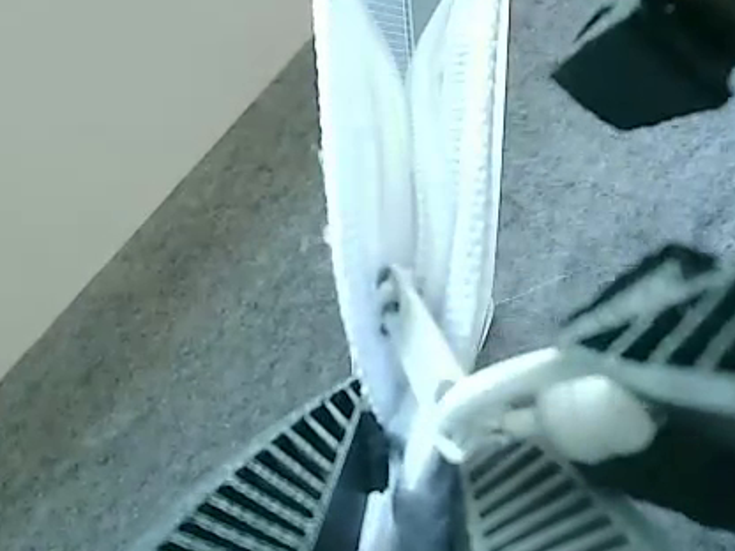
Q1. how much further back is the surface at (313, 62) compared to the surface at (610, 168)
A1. Around 185 millimetres, I think.

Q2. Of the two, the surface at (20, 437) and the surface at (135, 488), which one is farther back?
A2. The surface at (20, 437), by depth.

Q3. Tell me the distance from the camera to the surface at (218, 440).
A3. About 342 millimetres.

